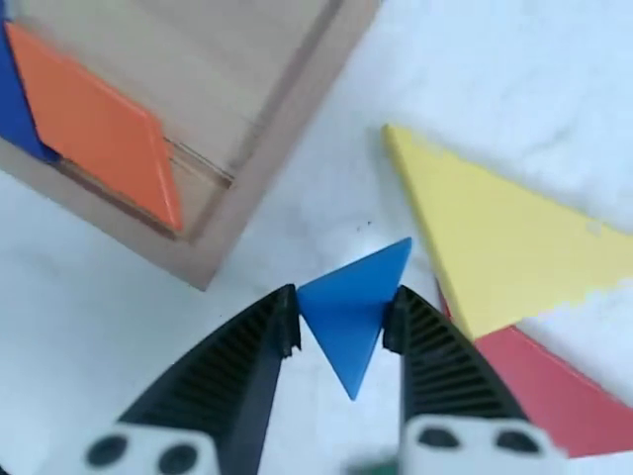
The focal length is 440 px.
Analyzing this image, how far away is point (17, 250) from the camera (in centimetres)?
14.2

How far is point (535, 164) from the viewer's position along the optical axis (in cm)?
13.6

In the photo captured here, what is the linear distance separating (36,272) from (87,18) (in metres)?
0.08

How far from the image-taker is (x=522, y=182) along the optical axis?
5.38 inches

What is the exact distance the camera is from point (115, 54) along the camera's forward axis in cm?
13.0

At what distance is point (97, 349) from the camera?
0.485 ft

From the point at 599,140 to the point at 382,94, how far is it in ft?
0.22

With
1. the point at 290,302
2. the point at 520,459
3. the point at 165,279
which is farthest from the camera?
the point at 165,279

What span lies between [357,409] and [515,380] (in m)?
0.05

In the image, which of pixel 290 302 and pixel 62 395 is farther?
pixel 62 395

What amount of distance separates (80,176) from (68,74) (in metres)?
0.03

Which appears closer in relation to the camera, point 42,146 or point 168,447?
point 168,447

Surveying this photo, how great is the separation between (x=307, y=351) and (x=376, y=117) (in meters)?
0.08

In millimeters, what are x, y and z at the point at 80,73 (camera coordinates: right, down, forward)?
(-70, -47, 128)

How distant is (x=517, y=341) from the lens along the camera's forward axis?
140 millimetres

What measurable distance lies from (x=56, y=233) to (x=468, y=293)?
0.13 meters

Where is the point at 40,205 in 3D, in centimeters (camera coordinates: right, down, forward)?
(-9.0, -1.0, 14.0)

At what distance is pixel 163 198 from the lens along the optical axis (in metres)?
0.14

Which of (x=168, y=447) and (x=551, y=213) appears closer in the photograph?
(x=168, y=447)

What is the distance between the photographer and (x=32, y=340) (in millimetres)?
146

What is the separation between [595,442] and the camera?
14.4 centimetres

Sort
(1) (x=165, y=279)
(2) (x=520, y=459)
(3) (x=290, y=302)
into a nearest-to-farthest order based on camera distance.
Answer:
(2) (x=520, y=459)
(3) (x=290, y=302)
(1) (x=165, y=279)

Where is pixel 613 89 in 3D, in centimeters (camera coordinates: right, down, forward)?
(8.5, -4.4, 13.2)
